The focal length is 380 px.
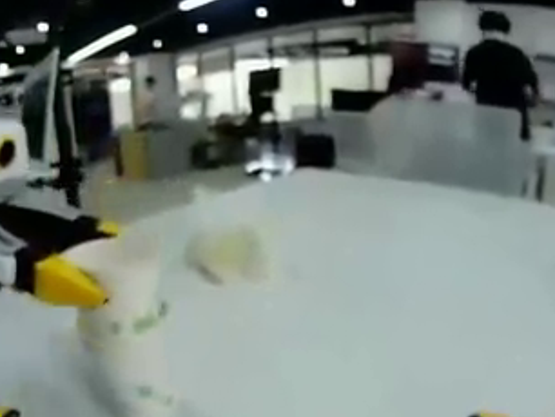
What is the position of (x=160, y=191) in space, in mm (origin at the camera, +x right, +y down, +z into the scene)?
(-1446, -231, 4621)

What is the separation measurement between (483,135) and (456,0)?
14.387 ft

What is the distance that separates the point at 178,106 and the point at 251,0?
2005mm

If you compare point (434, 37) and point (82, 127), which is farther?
point (82, 127)

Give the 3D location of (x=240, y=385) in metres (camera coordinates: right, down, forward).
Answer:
(-0.031, 0.156, 0.313)

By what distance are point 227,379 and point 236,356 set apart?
0.037 metres

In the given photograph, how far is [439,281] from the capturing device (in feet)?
1.624

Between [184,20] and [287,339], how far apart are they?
5936mm

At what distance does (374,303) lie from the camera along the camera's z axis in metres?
0.448

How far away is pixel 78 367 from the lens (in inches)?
12.87

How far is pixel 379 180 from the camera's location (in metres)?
1.176

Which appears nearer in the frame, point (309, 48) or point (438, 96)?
point (438, 96)

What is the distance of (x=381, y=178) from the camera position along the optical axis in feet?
3.936

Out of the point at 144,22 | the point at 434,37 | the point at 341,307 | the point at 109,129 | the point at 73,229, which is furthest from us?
the point at 109,129

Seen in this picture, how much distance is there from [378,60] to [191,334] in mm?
5422

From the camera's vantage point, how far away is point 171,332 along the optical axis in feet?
1.297

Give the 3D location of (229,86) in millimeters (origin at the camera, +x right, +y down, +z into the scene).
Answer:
(-687, -1854, 5543)

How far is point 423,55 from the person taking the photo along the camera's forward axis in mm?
2781

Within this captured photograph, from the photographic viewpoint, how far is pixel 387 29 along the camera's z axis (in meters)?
4.875

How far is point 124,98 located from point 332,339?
5.825 m

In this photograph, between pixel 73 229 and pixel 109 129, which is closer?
pixel 73 229

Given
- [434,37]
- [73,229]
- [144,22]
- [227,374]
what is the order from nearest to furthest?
[73,229] < [227,374] < [434,37] < [144,22]

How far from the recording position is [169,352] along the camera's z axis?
0.360 metres
